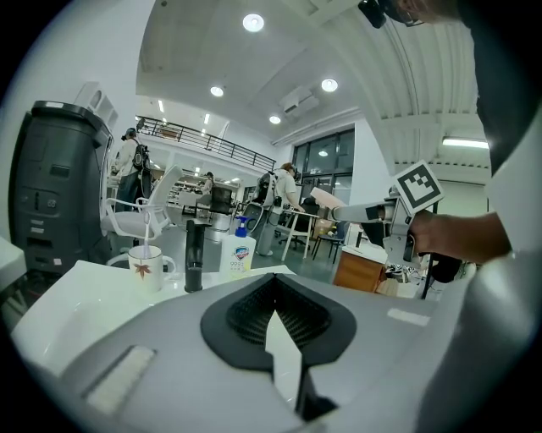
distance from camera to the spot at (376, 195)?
305 cm
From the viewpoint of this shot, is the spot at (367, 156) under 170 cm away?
No
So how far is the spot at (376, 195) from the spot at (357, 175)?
89 cm
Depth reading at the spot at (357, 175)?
351 cm
